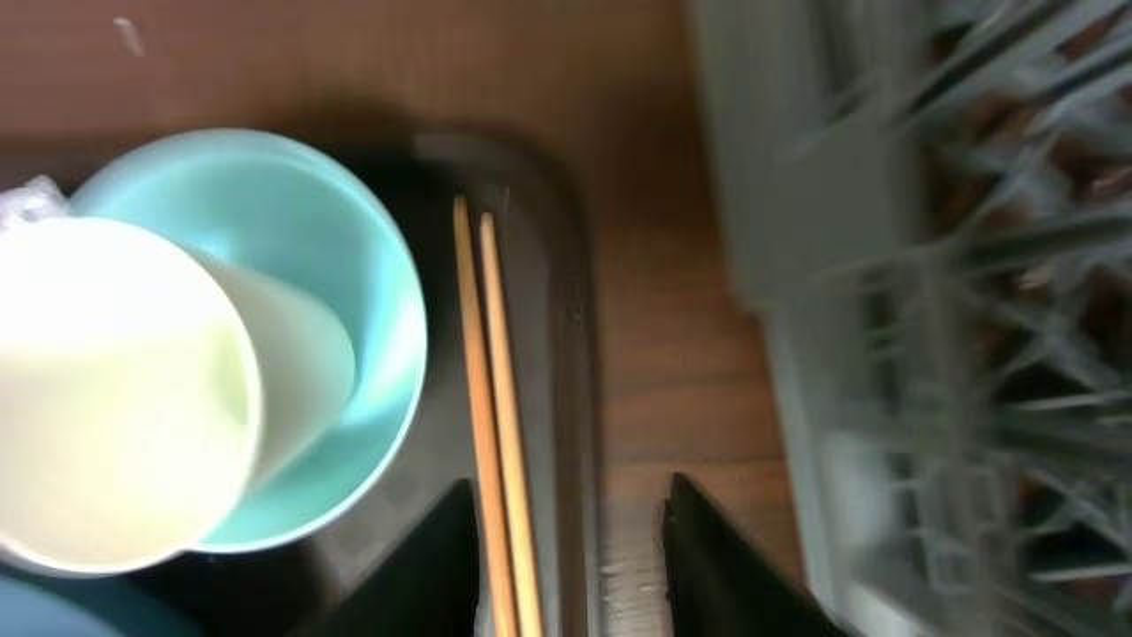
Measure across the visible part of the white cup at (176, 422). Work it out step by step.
Real size: about 6.6 cm
Opposite edges: (176, 248), (176, 552)
Apparent size = 552 - 248 = 304 px
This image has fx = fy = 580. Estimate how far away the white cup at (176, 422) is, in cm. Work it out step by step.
Distance from the camera = focal length * real size / apparent size = 580 * 6.6 / 304 = 12.6 cm
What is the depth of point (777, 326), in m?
0.179
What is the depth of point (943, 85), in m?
0.204
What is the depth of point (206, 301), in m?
0.126
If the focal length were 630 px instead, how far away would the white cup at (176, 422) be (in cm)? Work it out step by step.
Distance from the camera = focal length * real size / apparent size = 630 * 6.6 / 304 = 13.7 cm
